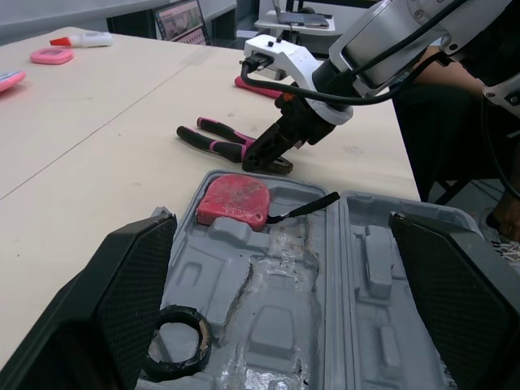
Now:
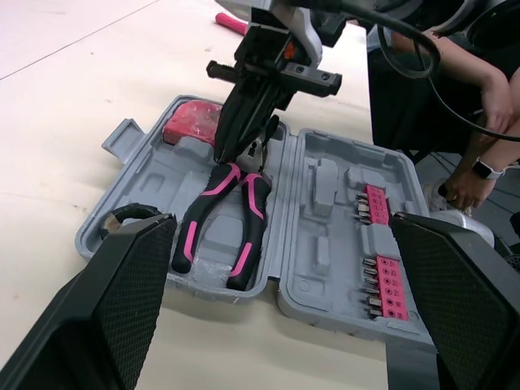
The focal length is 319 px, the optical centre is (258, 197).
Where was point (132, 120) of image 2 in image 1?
[164, 208]
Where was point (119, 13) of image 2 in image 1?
[146, 89]
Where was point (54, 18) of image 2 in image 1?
[86, 103]
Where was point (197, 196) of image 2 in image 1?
[237, 287]
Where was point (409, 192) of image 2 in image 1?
hidden
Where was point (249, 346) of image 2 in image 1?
out of view
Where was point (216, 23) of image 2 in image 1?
[236, 86]
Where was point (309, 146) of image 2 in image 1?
[352, 211]
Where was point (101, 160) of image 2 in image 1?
hidden
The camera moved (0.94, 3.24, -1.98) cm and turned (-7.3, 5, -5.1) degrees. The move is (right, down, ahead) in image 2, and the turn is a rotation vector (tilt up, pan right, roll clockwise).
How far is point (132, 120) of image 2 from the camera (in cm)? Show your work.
Same point in image 1: (164, 208)
Lens distortion: small
With the camera's turn undone = (164, 208) rotated by (7.3, -5, 5.1) degrees = (133, 157)
Disparity in y = 157 - 120 = 37 px
Pixels from centre = 157 - 197 = -40 px
Depth = (focal length · move down - pixels from centre · move ahead) / disparity = (319 · 3.24 - (-40) · (-1.98)) / 37 = (1033.56 - 79.2) / 37 = 954.36 / 37 = 25.8 cm
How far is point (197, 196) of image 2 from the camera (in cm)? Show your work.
Same point in image 1: (237, 287)
Lens distortion: small
With the camera's turn undone = (237, 287) rotated by (7.3, -5, 5.1) degrees = (204, 242)
Disparity in y = 242 - 196 = 46 px
Pixels from centre = 242 - 197 = 45 px
Depth = (focal length · move down - pixels from centre · move ahead) / disparity = (319 · 3.24 - 45 · (-1.98)) / 46 = (1033.56 - (-89.1)) / 46 = 1122.66 / 46 = 24.4 cm
